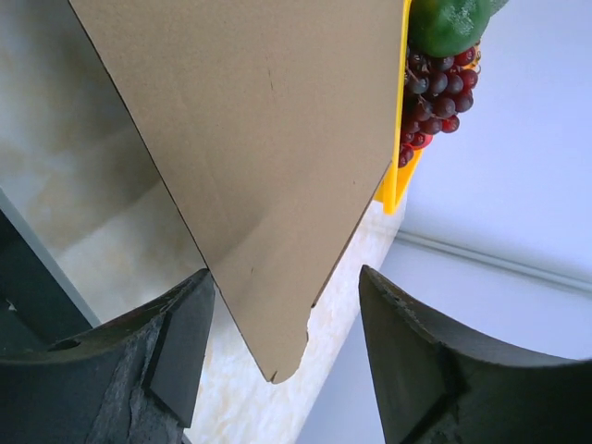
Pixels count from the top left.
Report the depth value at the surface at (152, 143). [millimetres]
99 mm.
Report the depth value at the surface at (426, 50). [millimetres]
314 mm.
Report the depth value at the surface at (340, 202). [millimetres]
253 mm.
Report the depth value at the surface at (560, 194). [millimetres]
723 mm.
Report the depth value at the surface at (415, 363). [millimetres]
84 mm.
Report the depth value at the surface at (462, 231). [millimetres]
890 mm.
